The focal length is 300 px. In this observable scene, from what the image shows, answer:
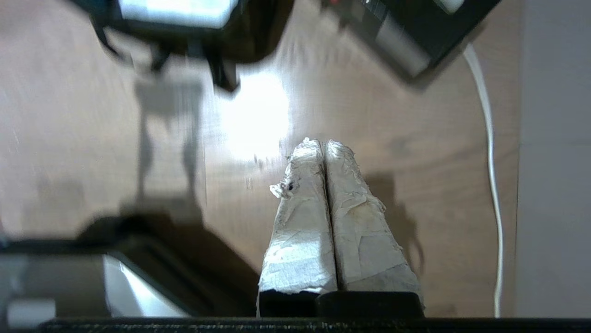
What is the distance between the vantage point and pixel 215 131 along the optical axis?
0.581 metres

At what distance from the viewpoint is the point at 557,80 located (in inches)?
18.90

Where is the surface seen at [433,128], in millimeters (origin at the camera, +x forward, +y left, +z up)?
(565, -265, 80)

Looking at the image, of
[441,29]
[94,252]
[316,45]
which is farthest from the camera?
[316,45]

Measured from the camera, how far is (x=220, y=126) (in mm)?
581

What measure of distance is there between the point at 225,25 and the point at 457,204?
0.521 m

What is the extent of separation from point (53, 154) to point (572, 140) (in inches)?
36.70

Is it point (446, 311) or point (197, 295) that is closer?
point (197, 295)

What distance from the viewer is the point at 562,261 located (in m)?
0.482

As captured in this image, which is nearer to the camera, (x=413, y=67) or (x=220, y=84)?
(x=413, y=67)

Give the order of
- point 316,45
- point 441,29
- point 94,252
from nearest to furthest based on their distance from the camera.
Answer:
point 94,252
point 441,29
point 316,45

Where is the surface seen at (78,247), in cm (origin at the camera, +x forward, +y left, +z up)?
(34.9, 25.7, -9.1)

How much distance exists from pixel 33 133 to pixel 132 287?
473mm

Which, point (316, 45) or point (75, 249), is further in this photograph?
point (316, 45)

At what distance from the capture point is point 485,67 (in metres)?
0.555

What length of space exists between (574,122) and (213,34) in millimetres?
565

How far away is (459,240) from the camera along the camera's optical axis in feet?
1.907

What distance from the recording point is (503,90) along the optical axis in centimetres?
55.6

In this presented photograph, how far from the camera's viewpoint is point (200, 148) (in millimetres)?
585

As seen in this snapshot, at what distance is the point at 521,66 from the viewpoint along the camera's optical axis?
21.72 inches

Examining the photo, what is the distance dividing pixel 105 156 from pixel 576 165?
32.58 inches

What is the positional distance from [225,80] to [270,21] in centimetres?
14.1

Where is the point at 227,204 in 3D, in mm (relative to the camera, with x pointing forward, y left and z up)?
(590, 136, -68)
